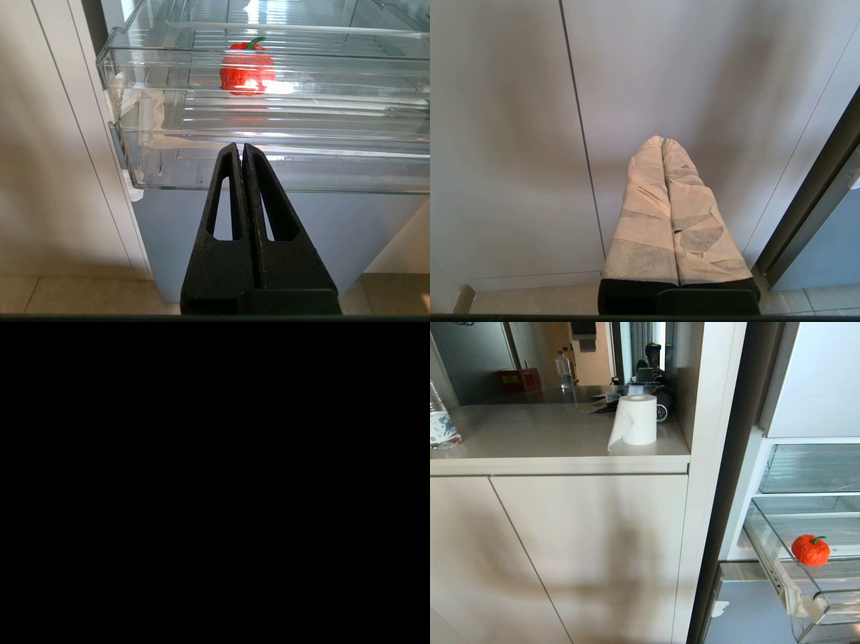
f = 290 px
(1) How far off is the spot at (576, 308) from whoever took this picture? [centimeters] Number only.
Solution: 97.3
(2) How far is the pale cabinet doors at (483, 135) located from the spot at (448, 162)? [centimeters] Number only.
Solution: 10.4
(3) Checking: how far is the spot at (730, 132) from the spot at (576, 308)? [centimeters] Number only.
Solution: 79.2
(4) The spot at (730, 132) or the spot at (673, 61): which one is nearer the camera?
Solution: spot at (673, 61)
